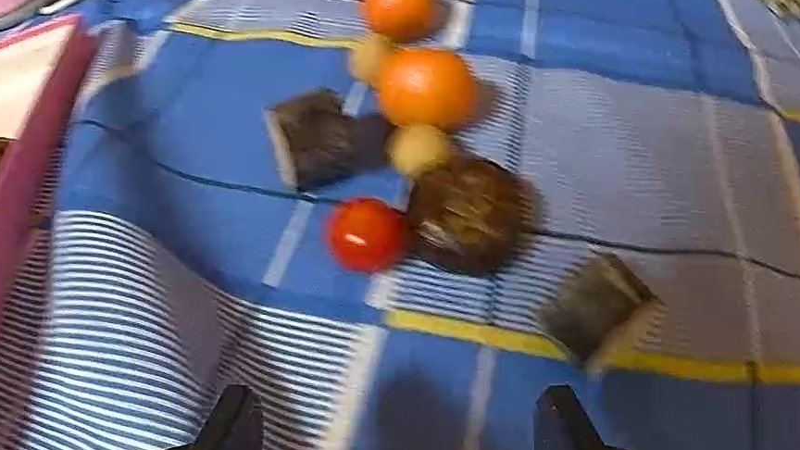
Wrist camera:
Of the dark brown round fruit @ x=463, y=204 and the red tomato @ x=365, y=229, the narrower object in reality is the red tomato.
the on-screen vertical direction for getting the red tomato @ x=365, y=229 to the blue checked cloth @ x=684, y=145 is up
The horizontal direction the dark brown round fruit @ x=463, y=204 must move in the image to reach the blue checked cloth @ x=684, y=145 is right.
